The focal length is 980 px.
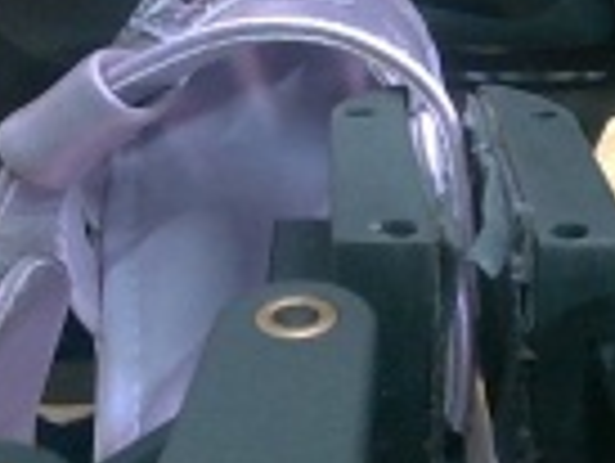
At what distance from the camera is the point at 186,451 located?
0.210 ft

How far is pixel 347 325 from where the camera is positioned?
0.075m

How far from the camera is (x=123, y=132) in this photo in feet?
0.395

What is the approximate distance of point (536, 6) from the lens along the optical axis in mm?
302

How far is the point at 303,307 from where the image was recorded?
7.9cm

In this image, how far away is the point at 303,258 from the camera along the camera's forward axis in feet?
0.303

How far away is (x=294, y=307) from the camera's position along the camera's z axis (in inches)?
3.11

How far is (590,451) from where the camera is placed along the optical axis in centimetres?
8.3

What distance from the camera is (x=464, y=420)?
91 mm
